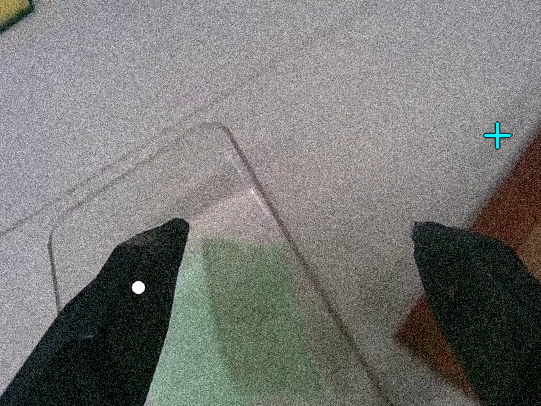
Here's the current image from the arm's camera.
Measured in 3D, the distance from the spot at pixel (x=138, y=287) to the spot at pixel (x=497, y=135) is 18 centimetres.
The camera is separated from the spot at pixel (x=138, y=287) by 7 centimetres.
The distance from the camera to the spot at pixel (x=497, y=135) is 16 centimetres.
